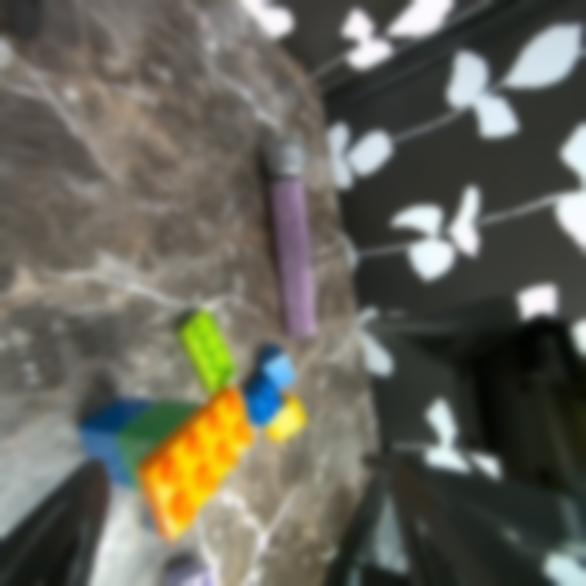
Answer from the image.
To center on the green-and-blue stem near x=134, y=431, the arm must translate left.
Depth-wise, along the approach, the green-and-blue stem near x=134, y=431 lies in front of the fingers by 57 mm.
